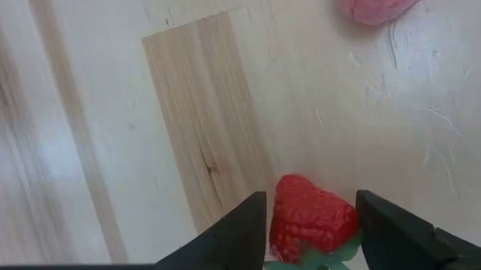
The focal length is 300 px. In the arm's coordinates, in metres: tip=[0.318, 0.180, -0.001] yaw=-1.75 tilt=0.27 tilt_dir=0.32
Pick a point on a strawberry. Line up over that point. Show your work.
Strawberry: at (305, 219)
Spot straight below the gripper: (312, 201)
Error right in the picture ~ -0.002 m
Error up in the picture ~ -0.002 m
Picture right, in the arm's axes = (cos(yaw), sin(yaw)) = (cos(-1.75), sin(-1.75)) = (-0.178, -0.984)
Picture up, in the arm's axes = (-sin(yaw), cos(yaw)) = (0.984, -0.178)
Move = error right * picture right + error up * picture up = -0.002 * (-0.178, -0.984) + (-0.002) * (0.984, -0.178) = (-0.002, 0.002) m
Target = tip + move = (0.318, 0.180) + (-0.002, 0.002) = (0.316, 0.182) m
Length of the move = sqrt((-0.002)**2 + 0.002**2) = 0.003 m
Already lined up (within 0.02 m)? 0.003 < 0.02, so yes
